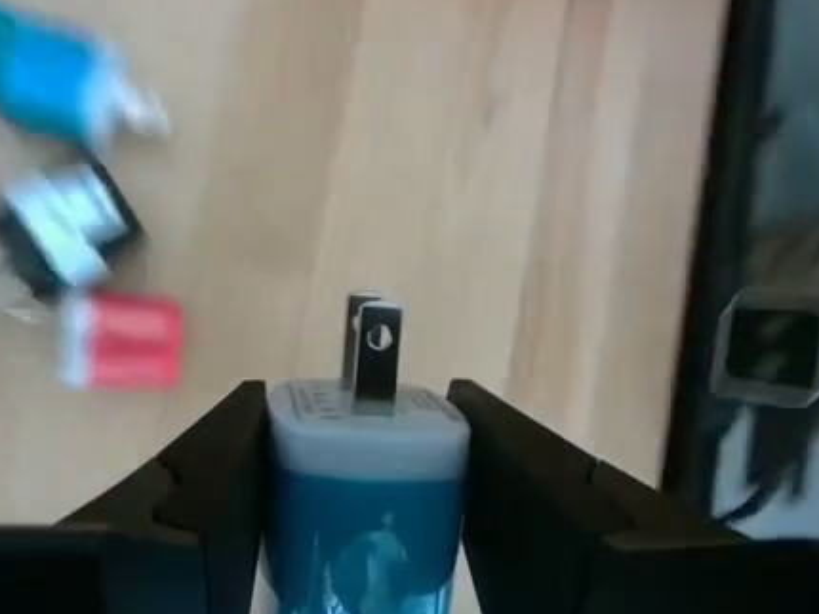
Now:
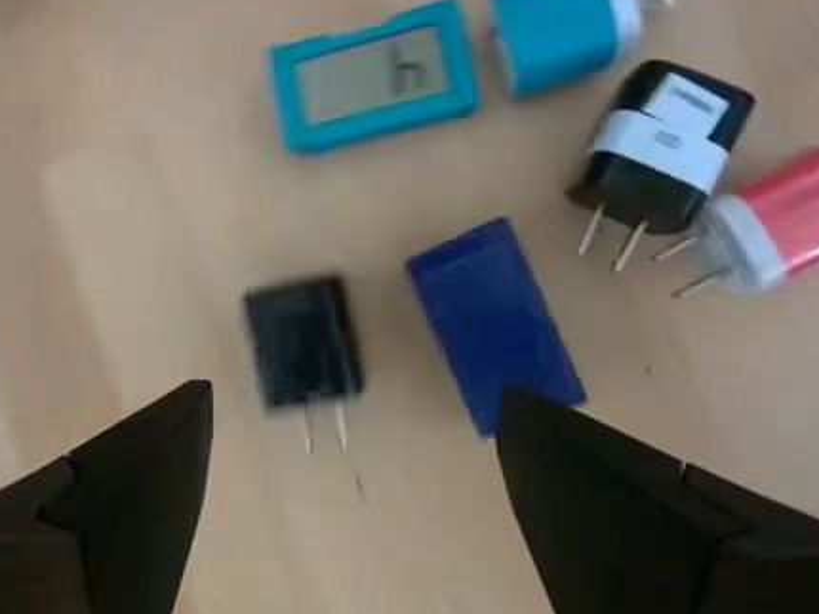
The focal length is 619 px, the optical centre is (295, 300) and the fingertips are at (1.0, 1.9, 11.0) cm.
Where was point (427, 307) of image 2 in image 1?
out of view
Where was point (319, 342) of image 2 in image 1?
out of view
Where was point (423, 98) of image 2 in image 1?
out of view
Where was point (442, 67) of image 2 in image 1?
out of view
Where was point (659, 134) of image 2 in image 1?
[57, 211]
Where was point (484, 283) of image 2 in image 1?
out of view
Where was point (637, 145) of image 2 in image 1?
[37, 209]
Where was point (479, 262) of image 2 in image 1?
out of view
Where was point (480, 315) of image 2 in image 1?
out of view
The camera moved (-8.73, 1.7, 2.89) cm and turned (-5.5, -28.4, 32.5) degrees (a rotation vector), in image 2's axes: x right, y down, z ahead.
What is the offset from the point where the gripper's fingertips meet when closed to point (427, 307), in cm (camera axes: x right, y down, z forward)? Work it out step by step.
Same point in image 1: out of view, so can't triangulate
Estimated depth ~ 19.5 cm
Right of the camera = (x - centre x) * depth / focal length = (427 - 295) * 19.5 / 619 = 4.2 cm
Down from the camera = (y - centre y) * depth / focal length = (307 - 300) * 19.5 / 619 = 0.2 cm
From the fingertips = (right, down, depth) - fingertips = (4.2, 0.2, 19.5) - (1.0, 1.9, 11.0) = (3.2, -1.7, 8.5) cm
Between the fingers? no
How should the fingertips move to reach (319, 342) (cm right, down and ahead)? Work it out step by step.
Same point in image 1: out of view, so can't triangulate
Estimated depth ~ 18.4 cm
Right of the camera = (x - centre x) * depth / focal length = (319 - 295) * 18.4 / 619 = 0.7 cm
Down from the camera = (y - centre y) * depth / focal length = (342 - 300) * 18.4 / 619 = 1.2 cm
From the fingertips = (right, down, depth) - fingertips = (0.7, 1.2, 18.4) - (1.0, 1.9, 11.0) = (-0.3, -0.7, 7.4) cm
Between the fingers? no
